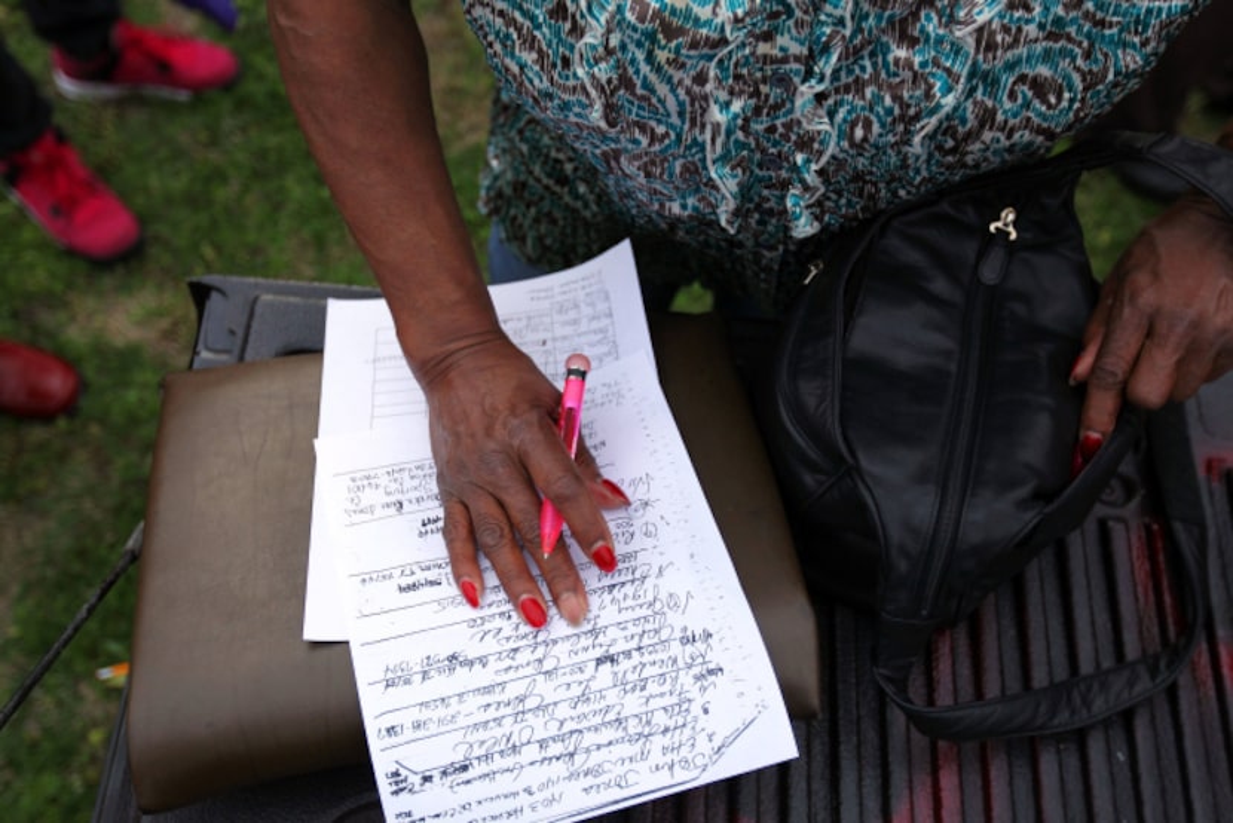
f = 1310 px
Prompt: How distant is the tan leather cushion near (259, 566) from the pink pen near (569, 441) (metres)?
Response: 0.206 metres.

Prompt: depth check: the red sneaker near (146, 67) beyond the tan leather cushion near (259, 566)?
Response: Yes.

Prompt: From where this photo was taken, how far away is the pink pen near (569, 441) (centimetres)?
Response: 81.6 centimetres.

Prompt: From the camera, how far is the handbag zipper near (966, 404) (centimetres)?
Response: 79.4 centimetres.

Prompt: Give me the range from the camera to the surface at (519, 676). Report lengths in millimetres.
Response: 771 millimetres.

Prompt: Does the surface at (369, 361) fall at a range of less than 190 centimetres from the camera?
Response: Yes.

